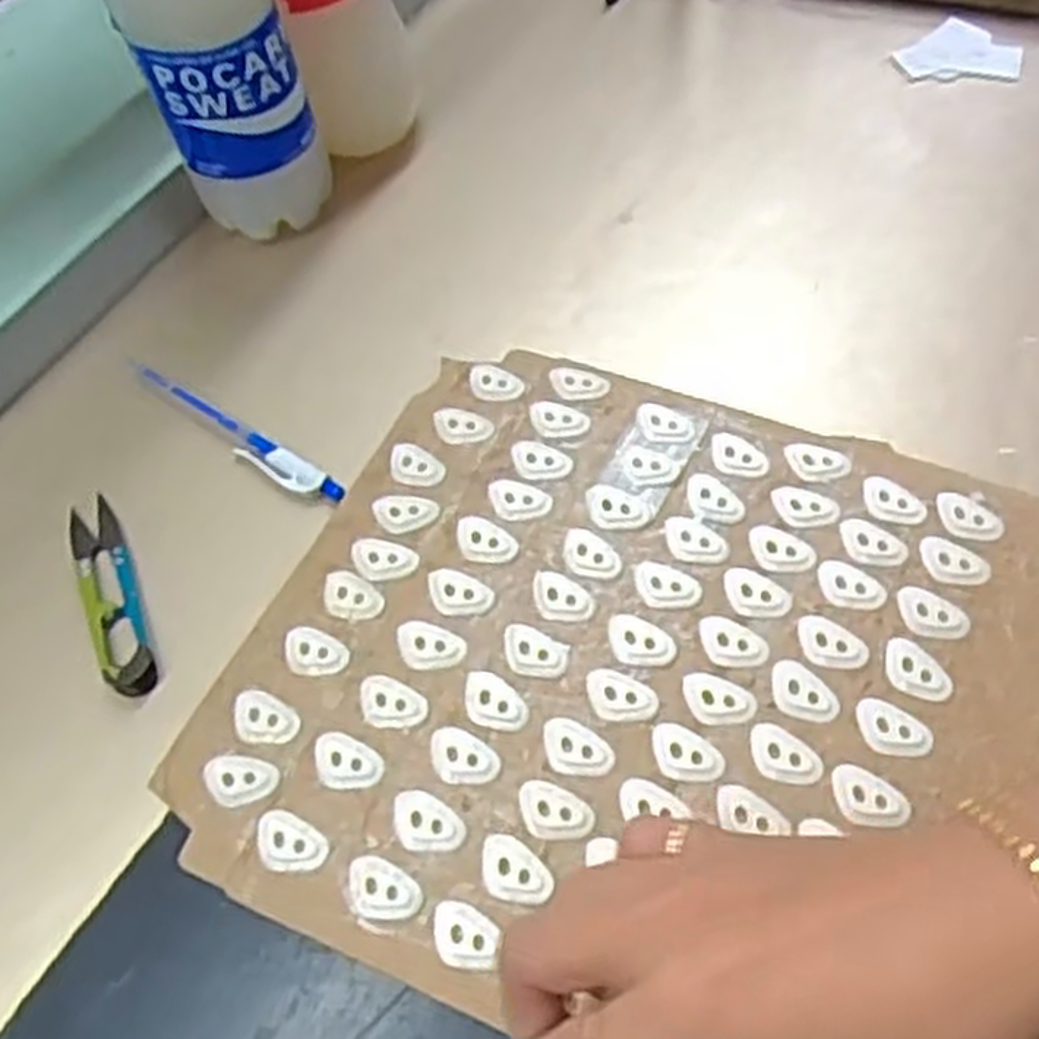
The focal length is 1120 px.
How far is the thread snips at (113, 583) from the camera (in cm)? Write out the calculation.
Edge pixels: (97, 497), (147, 695)
Physical size ≈ 8.0 cm
Size in pixels = √((147 − 97)² + (695 − 497)²) = 204 px
Depth = focal length × physical size / size in pixels = 1120 × 8.0 / 204 = 43.9 cm
